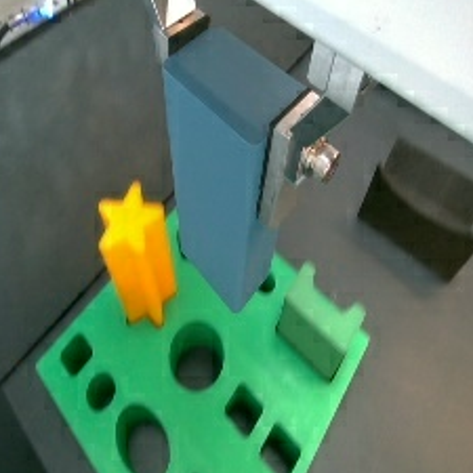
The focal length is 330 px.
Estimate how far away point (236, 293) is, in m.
0.180
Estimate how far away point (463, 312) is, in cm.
37.4
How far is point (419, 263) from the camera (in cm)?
40.5
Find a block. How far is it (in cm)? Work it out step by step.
Location: (310, 320)
Edges: (294, 350), (333, 303)
Span in pixels = sqrt((333 - 294)**2 + (350 - 303)**2) = 61 px
Physical span ~ 5.5 cm
Distance from the camera = focal length * physical span / span in pixels = 330 * 5.5 / 61 = 29.8 cm
